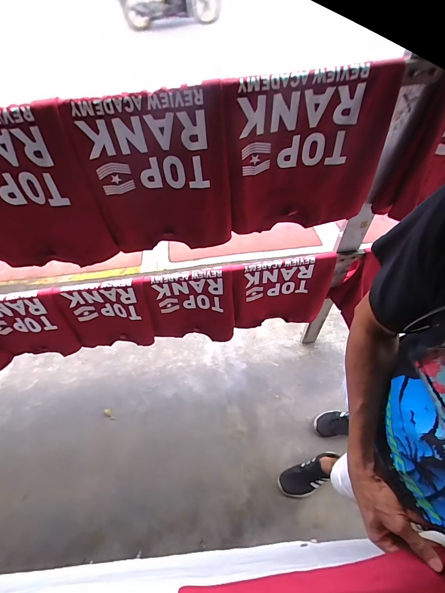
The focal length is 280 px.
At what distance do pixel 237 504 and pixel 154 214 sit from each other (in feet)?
3.765

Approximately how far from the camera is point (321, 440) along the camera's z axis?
4.181ft

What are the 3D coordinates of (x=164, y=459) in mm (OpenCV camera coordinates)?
(-255, 710, 1229)

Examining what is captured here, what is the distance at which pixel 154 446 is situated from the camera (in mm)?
1250

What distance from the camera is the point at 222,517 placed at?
43.98 inches

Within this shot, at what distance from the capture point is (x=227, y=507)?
3.683 ft

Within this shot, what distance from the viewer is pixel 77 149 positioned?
1.753 ft

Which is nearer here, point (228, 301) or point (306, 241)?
point (228, 301)

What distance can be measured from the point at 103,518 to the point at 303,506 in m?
0.811

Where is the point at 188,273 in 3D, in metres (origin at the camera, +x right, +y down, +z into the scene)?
(-0.110, -0.077, 0.924)

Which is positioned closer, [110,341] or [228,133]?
[228,133]

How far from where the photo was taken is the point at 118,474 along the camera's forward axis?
1.200 meters

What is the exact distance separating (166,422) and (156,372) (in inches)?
10.75

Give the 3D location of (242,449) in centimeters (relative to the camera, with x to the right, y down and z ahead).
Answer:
(9.1, 68.0, 125.4)

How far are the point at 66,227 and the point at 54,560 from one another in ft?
4.196

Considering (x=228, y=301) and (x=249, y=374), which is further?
(x=249, y=374)

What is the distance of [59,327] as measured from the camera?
1.024m

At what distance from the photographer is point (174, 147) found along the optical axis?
1.808ft

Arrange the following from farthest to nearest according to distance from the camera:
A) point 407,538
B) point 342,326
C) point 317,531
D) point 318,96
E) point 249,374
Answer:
point 342,326, point 249,374, point 317,531, point 318,96, point 407,538

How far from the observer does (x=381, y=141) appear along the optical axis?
63.1 cm

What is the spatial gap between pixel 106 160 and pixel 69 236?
0.668ft

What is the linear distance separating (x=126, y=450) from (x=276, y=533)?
692 millimetres

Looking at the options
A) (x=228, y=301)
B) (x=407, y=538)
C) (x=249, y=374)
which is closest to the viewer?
(x=407, y=538)
